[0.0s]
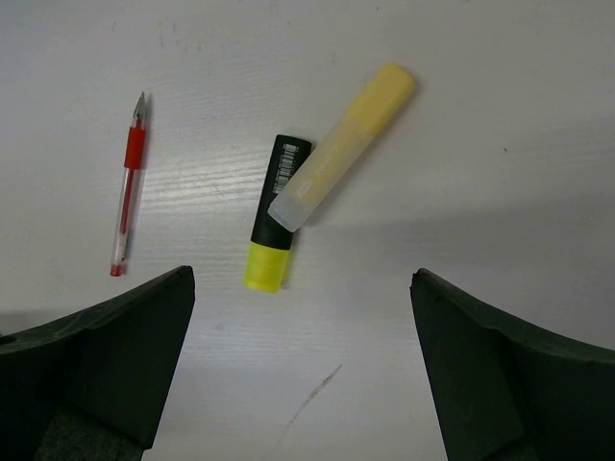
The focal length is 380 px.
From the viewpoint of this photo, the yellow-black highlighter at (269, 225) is 247 mm away.
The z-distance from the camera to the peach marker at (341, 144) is 225 mm.
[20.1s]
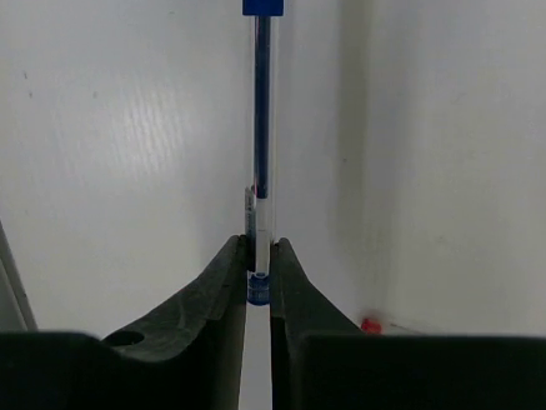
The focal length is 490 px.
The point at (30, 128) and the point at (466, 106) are 173 mm apart.
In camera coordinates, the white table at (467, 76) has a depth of 170 mm.
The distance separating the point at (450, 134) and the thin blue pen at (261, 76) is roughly 84 mm.
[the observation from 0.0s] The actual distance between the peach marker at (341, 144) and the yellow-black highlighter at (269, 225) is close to 70 mm.
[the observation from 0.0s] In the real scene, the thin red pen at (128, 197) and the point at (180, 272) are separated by 171 mm, point to point.
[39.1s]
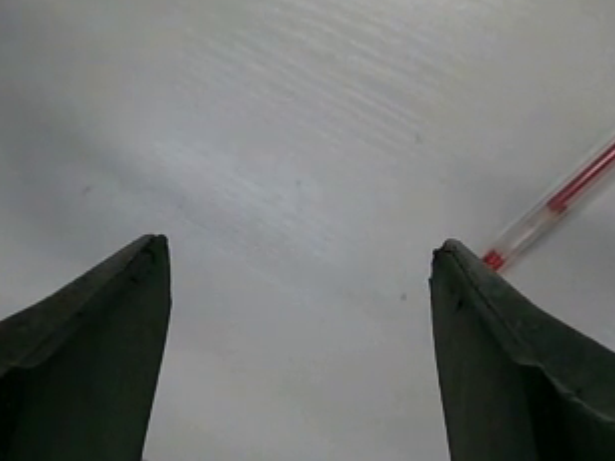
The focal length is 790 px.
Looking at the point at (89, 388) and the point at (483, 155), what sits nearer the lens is the point at (89, 388).
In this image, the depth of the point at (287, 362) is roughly 333 mm.
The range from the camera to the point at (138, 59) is 319 mm.
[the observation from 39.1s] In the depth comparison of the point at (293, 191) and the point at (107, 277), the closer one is the point at (107, 277).
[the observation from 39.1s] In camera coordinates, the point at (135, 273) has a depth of 126 mm.
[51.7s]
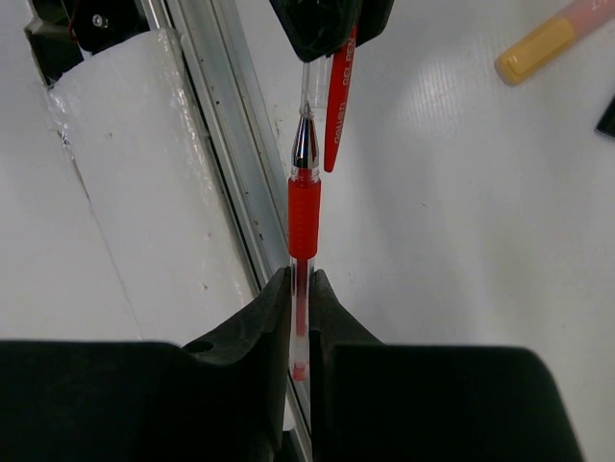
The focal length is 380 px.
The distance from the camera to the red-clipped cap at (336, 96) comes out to 93 mm.
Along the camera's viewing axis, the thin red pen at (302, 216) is 120 mm out.
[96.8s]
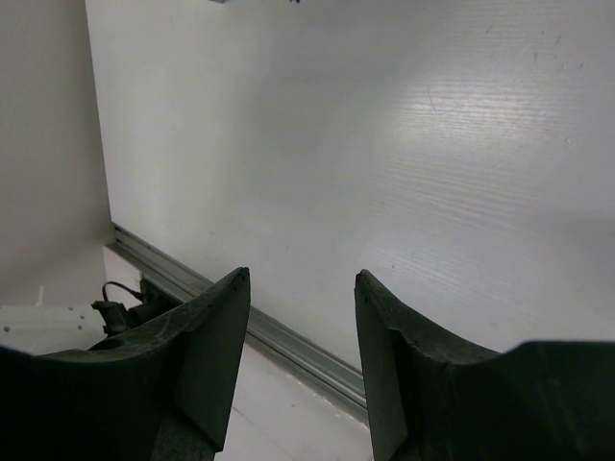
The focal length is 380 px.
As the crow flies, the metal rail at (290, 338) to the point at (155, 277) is 365 mm.
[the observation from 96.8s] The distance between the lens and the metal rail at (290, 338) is 499 mm.
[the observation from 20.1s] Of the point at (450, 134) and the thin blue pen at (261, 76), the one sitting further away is the point at (450, 134).
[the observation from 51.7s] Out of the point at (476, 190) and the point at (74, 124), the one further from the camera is the point at (74, 124).
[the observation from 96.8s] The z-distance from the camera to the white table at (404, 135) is 328 mm.
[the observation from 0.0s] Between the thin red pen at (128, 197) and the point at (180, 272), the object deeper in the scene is the thin red pen at (128, 197).
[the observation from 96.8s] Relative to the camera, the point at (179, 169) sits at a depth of 595 mm.
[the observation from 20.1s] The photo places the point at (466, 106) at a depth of 175 mm.
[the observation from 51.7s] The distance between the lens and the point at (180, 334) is 400 mm.
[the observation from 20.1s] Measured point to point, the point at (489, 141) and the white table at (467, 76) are 26 mm apart.
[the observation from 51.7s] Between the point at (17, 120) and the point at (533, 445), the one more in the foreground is the point at (533, 445).
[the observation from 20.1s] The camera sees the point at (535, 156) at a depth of 180 mm.
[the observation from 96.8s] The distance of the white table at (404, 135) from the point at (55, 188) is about 773 mm.
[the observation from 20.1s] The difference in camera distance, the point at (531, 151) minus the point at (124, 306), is -60 mm.
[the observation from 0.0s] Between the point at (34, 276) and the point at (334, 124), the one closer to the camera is the point at (334, 124).
